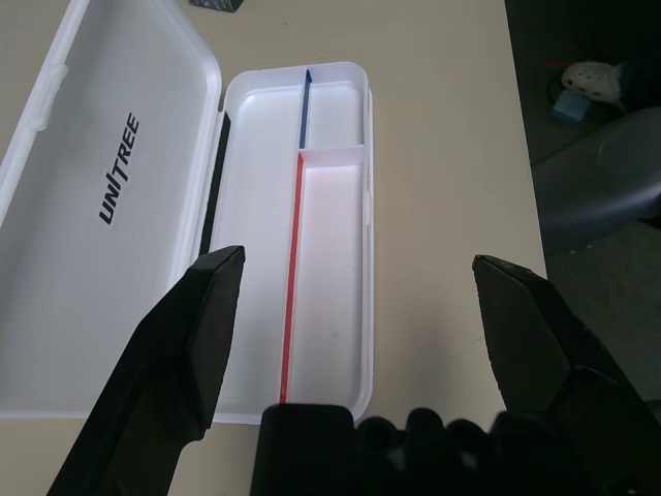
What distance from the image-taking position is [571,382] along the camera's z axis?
0.07 metres

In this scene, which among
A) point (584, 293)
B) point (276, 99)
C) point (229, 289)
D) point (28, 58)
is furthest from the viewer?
point (584, 293)

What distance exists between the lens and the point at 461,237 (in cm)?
20.3

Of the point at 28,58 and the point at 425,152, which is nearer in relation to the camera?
the point at 425,152

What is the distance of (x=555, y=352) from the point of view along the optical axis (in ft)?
0.26

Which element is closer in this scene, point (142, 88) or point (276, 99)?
point (142, 88)

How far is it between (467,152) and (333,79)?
3.76 inches

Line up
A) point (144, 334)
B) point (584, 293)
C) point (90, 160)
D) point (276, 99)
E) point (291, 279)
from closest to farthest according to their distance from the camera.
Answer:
point (144, 334)
point (90, 160)
point (291, 279)
point (276, 99)
point (584, 293)

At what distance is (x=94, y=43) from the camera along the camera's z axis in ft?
0.54

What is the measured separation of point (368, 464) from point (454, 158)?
0.635 feet

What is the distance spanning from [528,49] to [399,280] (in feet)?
4.34

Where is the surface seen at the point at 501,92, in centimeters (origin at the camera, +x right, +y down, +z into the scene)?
(9.9, -9.3, 23.6)

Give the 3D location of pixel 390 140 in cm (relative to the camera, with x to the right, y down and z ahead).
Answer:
(3.4, -6.4, 23.4)

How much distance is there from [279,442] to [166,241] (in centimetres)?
15.3

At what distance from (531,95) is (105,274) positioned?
1.28 m

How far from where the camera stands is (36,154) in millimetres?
136

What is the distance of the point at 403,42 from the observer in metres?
0.27

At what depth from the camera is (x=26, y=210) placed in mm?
131

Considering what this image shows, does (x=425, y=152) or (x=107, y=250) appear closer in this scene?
(x=107, y=250)

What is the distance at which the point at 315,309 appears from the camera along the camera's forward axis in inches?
7.67

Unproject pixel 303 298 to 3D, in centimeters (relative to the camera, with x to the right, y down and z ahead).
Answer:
(-1.4, 2.2, 19.8)

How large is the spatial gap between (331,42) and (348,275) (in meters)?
0.17

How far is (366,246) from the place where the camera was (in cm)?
20.4
